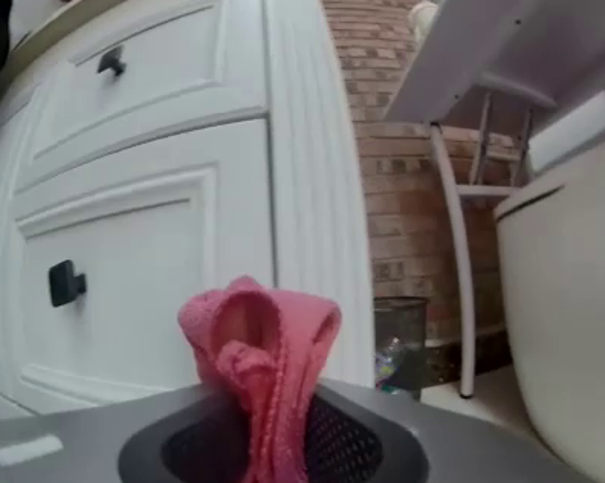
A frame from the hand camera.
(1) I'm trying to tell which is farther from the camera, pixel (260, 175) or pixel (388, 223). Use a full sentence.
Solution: Between pixel (260, 175) and pixel (388, 223), the greater distance from the camera belongs to pixel (388, 223).
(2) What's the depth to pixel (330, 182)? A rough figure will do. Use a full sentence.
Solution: The distance between the lens and pixel (330, 182) is 13 cm.
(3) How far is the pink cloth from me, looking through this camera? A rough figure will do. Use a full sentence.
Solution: The pink cloth has a depth from the camera of 8 cm.
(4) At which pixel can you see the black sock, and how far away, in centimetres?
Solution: I don't see any black sock in this image.
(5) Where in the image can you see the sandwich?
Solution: There isn't a sandwich in this view.
